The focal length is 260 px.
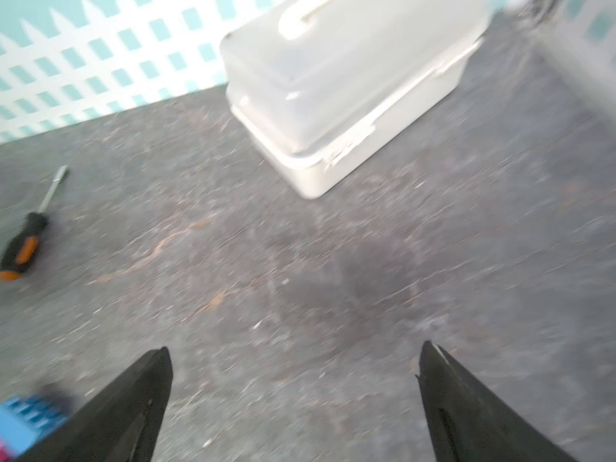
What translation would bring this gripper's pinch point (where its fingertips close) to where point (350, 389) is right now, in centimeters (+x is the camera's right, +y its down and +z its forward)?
(4.1, 7.4, 12.4)

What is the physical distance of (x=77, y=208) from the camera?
38.1 cm

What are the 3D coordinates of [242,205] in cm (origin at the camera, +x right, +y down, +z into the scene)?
(-8.6, -3.2, 33.0)

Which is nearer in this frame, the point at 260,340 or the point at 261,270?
the point at 260,340

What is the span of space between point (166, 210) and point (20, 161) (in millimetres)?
415

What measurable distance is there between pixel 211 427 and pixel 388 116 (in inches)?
13.20

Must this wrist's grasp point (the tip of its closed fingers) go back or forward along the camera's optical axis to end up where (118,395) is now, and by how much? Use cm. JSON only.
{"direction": "back", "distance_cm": 2.6}

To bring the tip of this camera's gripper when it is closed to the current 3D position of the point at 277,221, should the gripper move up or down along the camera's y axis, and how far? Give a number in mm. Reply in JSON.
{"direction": "up", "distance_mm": 59}

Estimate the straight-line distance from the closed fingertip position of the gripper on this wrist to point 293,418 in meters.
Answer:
0.154

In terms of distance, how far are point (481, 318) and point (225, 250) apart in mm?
258

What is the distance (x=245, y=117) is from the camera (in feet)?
0.989

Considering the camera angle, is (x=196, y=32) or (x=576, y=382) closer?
(x=576, y=382)

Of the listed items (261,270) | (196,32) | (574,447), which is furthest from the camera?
(196,32)

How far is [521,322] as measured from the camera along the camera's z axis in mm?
225

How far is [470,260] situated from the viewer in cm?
25.5

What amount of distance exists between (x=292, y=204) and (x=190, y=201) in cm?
14.8

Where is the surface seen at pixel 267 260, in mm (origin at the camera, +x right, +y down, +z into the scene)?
(-46, 30, 288)

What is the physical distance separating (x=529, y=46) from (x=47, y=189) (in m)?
0.786

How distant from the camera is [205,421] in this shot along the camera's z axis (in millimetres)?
224

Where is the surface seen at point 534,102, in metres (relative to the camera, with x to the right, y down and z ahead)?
(0.275, -0.146, 0.330)

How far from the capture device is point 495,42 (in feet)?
1.296

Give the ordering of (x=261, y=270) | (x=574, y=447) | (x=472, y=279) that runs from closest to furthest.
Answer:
(x=574, y=447), (x=472, y=279), (x=261, y=270)

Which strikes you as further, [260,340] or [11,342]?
[11,342]

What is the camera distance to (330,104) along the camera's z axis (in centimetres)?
23.4

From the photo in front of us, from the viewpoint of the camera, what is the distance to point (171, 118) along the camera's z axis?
0.452 m

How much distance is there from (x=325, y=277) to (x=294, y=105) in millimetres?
154

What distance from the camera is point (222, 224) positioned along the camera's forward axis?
32.1 centimetres
